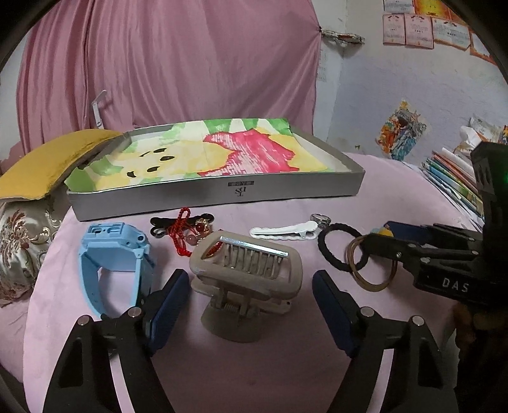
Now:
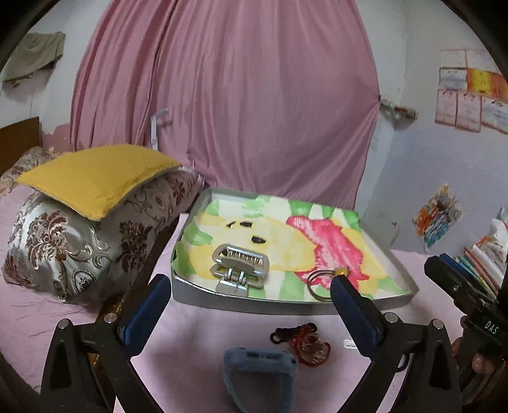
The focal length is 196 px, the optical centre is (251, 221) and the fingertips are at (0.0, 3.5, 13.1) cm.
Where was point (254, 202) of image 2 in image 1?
[170, 132]
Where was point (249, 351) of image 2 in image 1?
[95, 227]
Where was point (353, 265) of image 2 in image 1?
[278, 160]
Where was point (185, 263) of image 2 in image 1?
[89, 186]
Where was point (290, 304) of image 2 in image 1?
[172, 184]
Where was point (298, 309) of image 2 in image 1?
[187, 194]
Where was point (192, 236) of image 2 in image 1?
[103, 169]
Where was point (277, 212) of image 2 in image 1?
[193, 133]
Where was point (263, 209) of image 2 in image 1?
[179, 136]
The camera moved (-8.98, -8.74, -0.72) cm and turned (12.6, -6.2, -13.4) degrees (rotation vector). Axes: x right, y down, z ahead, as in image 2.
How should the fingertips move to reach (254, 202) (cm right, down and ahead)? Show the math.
In image 1: (170, 132)
Lens distortion: too large to triangulate
Depth by eye ≈ 38.3 cm
Right of the camera = (x - centre x) × depth / focal length = (254 - 251) × 38.3 / 196 = 0.6 cm
Down from the camera = (y - centre y) × depth / focal length = (202 - 221) × 38.3 / 196 = -3.7 cm
From the fingertips = (right, down, depth) - fingertips = (0.6, -3.7, 38.3) - (0.0, 3.5, 13.1) = (0.6, -7.2, 25.2) cm
Would the fingertips close on that exact spot? no
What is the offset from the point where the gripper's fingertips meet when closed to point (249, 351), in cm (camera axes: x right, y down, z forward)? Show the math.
In image 1: (95, 227)
Lens distortion: too large to triangulate
Depth by eye ≈ 11.4 cm
Right of the camera ≈ -0.1 cm
Down from the camera ≈ 9.0 cm
From the fingertips = (right, down, depth) - fingertips = (-0.1, 9.0, 11.4) - (0.0, 3.5, 13.1) = (-0.1, 5.5, -1.7) cm
Would the fingertips close on that exact spot? no
